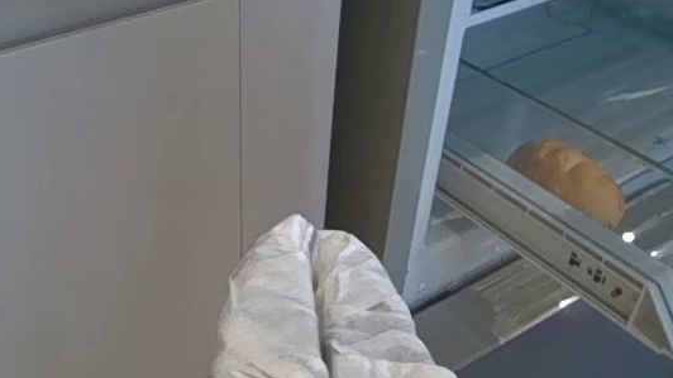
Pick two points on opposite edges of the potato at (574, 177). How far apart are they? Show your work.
Real span ≈ 8.3 cm
Opposite edges: (525, 145), (624, 209)
Span in pixels = √((624 - 525)² + (209 - 145)²) = 118 px
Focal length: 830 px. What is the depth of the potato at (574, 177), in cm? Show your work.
Depth = focal length × real span / span in pixels = 830 × 8.3 / 118 = 58.4 cm
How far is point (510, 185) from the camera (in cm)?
58.8
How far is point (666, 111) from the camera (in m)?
0.782
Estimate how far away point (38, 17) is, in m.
0.379
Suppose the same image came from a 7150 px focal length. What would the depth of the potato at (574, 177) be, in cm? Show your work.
Depth = focal length × real span / span in pixels = 7150 × 8.3 / 118 = 502.9 cm
